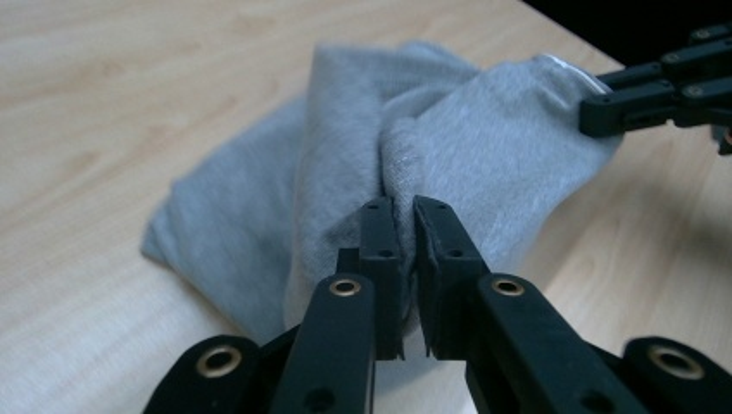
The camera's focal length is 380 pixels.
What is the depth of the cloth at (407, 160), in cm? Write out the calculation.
Real size: about 23.2 cm
Endpoints: (143, 236), (576, 112)
Apparent size = sqrt((576 - 143)^2 + (236 - 112)^2) = 450 px
Depth = focal length * real size / apparent size = 380 * 23.2 / 450 = 19.6 cm
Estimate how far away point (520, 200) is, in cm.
16.0
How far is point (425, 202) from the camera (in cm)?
11.2
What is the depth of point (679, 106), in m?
0.184
